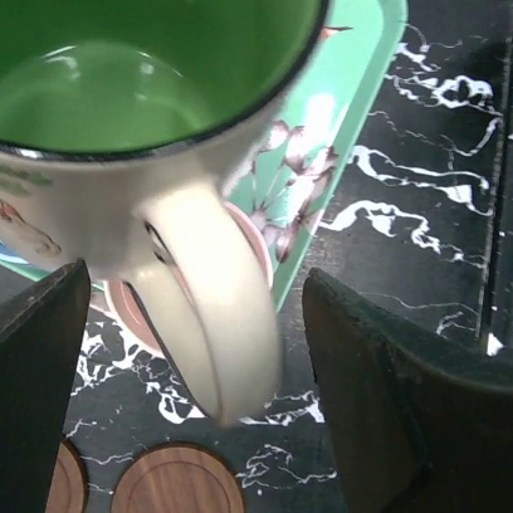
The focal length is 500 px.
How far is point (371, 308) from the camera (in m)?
0.107
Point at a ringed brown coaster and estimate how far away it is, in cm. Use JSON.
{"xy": [177, 478], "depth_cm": 32.9}
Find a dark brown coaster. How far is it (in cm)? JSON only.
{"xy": [69, 484], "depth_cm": 32.6}
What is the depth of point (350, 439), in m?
0.098
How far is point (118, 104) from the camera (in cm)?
18.0
